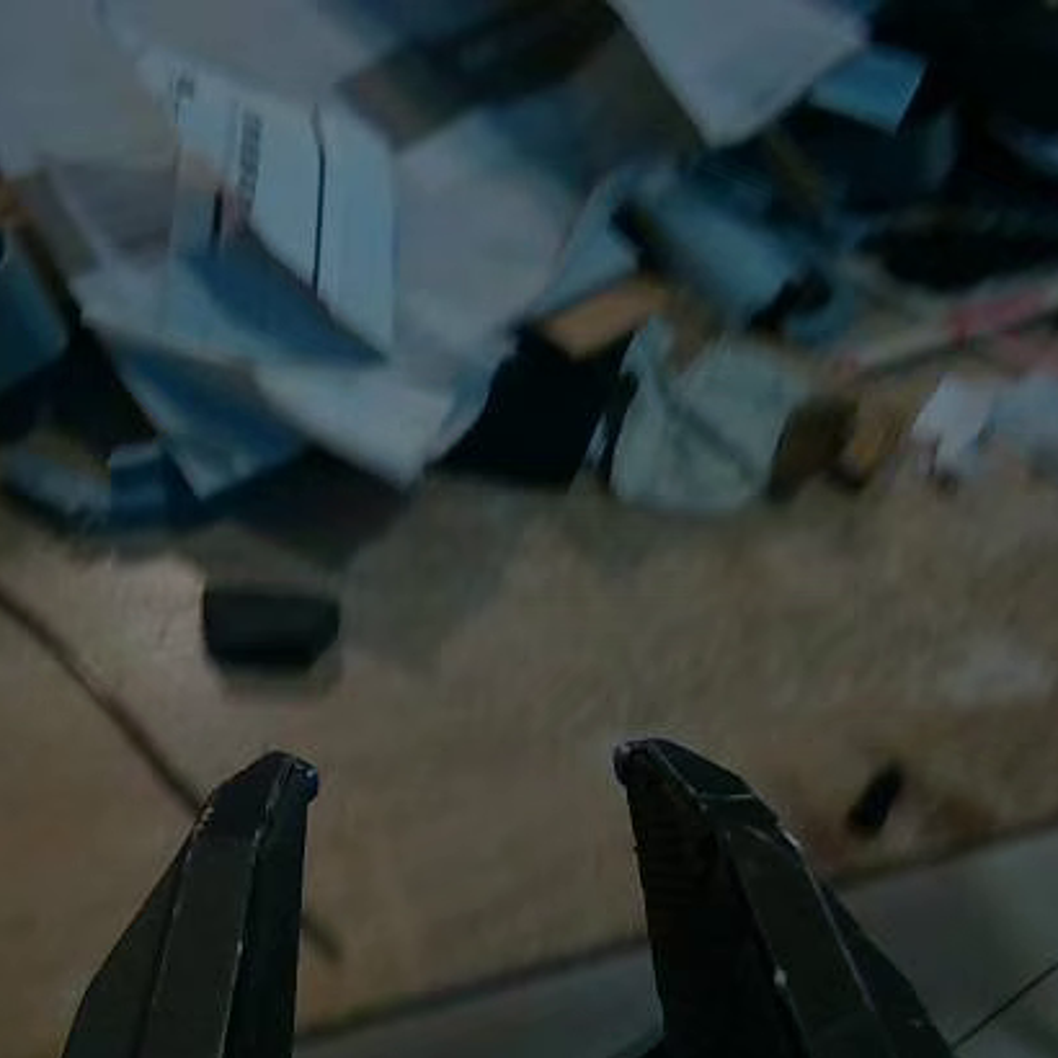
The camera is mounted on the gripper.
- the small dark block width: 2.1 cm
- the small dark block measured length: 3.4 cm
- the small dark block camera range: 25.7 cm
